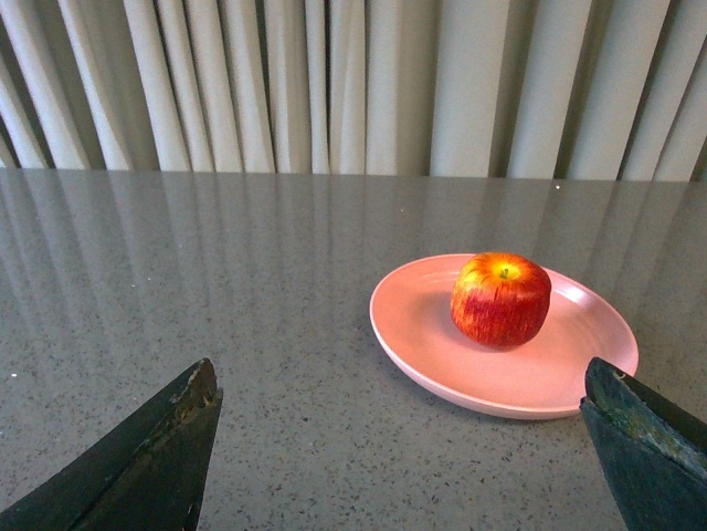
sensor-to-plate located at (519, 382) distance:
310 millimeters
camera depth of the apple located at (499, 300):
301 millimeters
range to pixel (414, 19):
619 millimeters
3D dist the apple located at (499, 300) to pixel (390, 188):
417 millimeters
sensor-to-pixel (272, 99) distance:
680 millimeters
